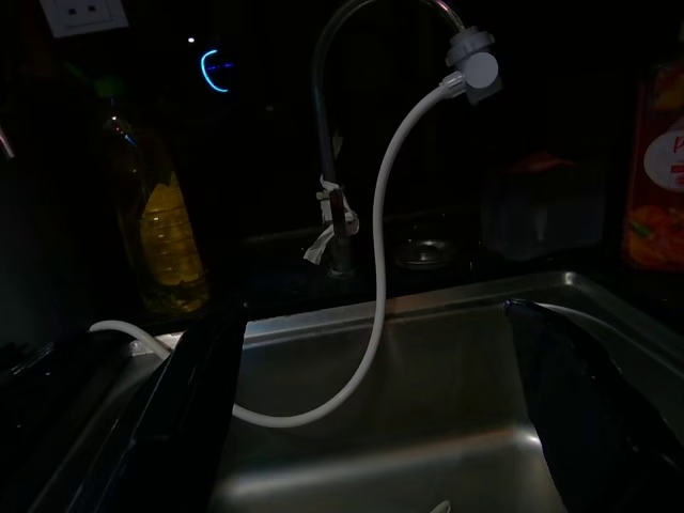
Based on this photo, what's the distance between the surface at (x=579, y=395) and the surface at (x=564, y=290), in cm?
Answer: 43.8 cm.
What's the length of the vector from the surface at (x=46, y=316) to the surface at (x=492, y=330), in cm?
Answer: 46.0 cm.
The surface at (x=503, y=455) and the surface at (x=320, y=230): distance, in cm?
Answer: 33.7 cm.
